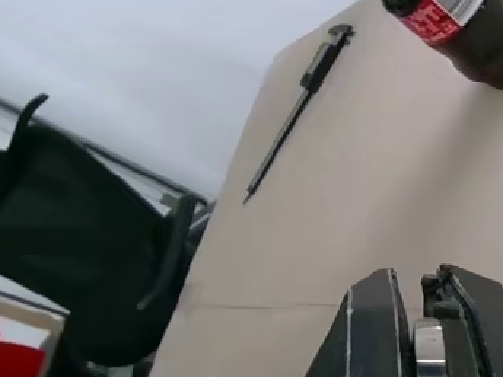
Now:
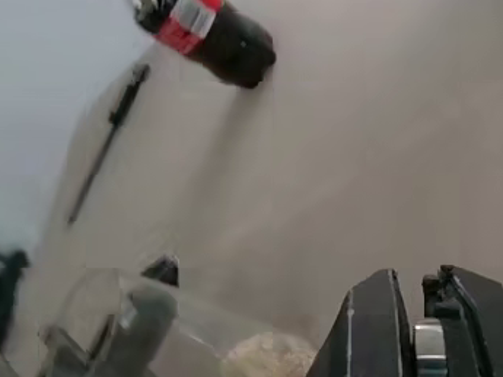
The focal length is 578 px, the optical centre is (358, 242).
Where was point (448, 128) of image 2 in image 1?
out of view
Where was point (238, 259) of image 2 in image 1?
hidden
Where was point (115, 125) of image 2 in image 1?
[310, 92]
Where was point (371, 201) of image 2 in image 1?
out of view
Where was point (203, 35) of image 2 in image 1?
[463, 22]
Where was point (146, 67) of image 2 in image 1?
[349, 28]
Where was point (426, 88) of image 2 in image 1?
out of view
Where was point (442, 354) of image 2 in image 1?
on the gripper
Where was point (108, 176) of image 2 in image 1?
[297, 151]
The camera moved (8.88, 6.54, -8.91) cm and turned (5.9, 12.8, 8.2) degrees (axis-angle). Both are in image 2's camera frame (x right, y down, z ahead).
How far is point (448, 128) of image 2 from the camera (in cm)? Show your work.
Match in image 1: out of view, so can't triangulate
Depth ≈ 31.0 cm
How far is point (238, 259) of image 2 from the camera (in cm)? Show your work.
Match in image 1: hidden, so can't triangulate
Depth ≈ 40.9 cm
